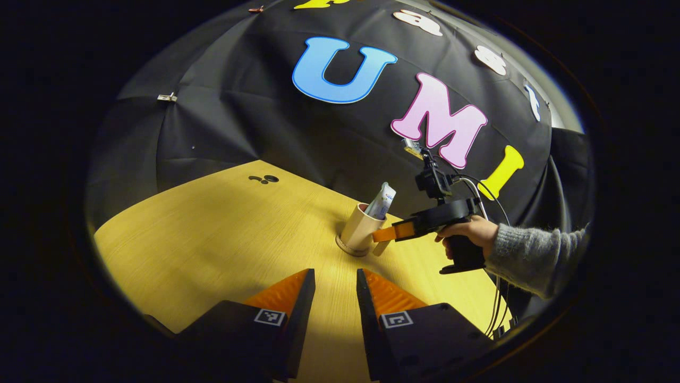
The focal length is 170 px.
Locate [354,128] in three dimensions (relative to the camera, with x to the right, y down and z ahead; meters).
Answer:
(0.050, -0.256, 0.541)

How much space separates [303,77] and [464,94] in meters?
0.605

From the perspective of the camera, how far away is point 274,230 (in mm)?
350

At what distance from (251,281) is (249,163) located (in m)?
0.557

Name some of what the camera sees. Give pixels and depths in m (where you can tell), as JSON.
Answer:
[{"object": "round coaster", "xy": [353, 251], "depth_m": 0.383}, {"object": "grey sleeve", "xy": [531, 255]}]

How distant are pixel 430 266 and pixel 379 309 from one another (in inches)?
18.61

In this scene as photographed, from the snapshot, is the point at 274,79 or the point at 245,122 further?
the point at 245,122

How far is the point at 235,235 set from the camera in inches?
10.91

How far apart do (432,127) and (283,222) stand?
584 millimetres

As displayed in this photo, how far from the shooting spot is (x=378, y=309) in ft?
0.273

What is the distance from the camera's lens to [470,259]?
0.621ft

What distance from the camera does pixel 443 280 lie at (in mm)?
385

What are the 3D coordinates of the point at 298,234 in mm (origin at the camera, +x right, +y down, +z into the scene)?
(-94, 103, 374)

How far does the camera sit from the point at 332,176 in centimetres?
66.7

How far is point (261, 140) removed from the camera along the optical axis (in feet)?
1.961

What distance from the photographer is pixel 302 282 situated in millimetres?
122

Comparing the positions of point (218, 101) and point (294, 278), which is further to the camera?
point (218, 101)

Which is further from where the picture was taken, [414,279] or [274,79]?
[274,79]
